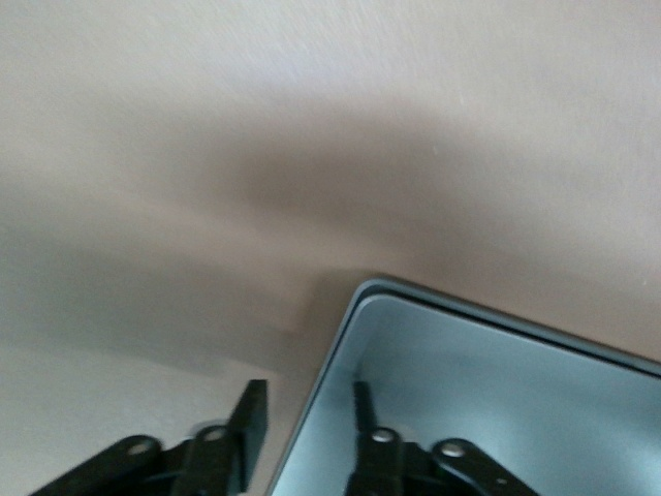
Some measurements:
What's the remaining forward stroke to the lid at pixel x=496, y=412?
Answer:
About 15 mm.
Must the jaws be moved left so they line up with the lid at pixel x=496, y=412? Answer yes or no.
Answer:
No.
